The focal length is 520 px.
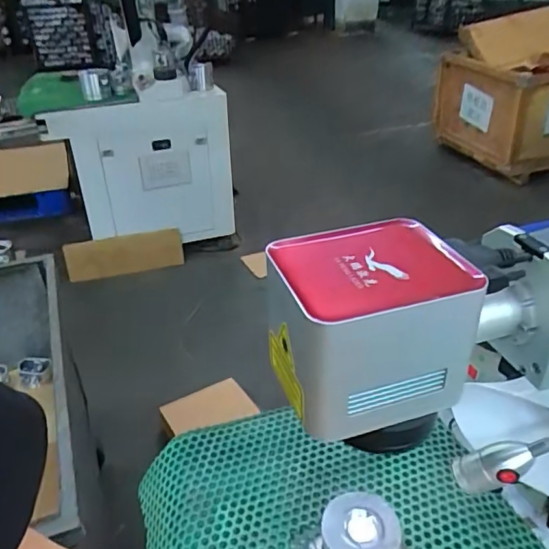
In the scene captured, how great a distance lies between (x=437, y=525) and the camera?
55.7cm

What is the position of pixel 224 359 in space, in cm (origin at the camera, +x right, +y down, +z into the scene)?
(-16.7, 28.7, 173.5)

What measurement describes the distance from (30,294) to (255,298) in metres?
0.769

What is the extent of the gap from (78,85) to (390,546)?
196.1cm

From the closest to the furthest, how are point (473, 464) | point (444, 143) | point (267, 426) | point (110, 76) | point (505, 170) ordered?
point (473, 464) < point (267, 426) < point (110, 76) < point (505, 170) < point (444, 143)

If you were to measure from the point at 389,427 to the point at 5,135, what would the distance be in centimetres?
195.8

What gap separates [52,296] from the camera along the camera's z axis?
1195 millimetres

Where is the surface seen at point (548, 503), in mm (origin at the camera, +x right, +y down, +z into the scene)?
(305, 255, 573)

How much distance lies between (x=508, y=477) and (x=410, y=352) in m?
0.152

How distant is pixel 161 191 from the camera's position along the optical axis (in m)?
1.970

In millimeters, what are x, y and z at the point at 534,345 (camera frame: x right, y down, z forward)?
(197, 54, 391)

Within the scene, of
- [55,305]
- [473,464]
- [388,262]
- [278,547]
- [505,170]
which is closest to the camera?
[388,262]

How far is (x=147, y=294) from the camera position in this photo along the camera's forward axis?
191.0 centimetres

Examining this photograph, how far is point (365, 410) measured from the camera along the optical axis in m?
0.332

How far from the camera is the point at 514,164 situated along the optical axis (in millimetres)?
2262

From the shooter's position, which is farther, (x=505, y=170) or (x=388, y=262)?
(x=505, y=170)

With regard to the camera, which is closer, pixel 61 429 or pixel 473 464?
pixel 473 464

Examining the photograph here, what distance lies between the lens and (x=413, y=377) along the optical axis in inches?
12.92

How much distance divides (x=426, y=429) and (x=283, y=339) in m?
0.118

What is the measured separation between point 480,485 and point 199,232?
1772 mm

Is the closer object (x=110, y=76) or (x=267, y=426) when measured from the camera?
(x=267, y=426)

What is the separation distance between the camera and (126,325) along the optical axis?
1837mm

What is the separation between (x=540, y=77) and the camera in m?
2.093
